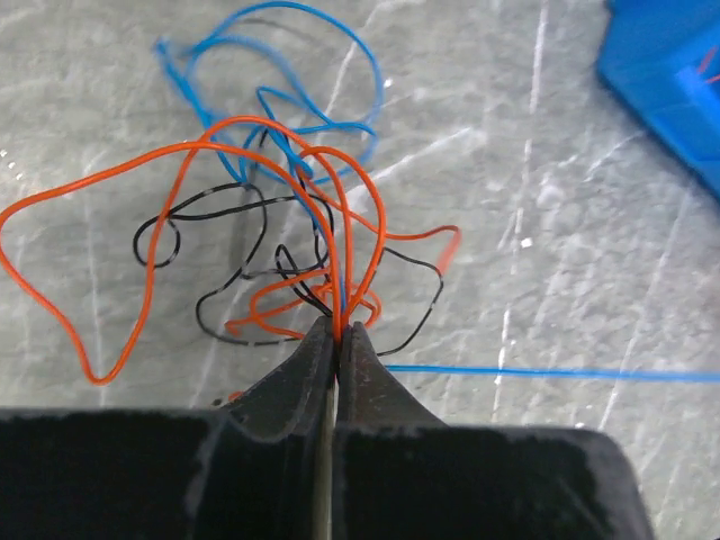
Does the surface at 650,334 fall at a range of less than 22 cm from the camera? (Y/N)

N

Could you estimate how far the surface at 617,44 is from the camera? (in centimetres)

roughly 29.2 cm

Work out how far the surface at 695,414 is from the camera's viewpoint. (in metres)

roughly 0.417 m

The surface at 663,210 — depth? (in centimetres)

roughly 36.2 cm

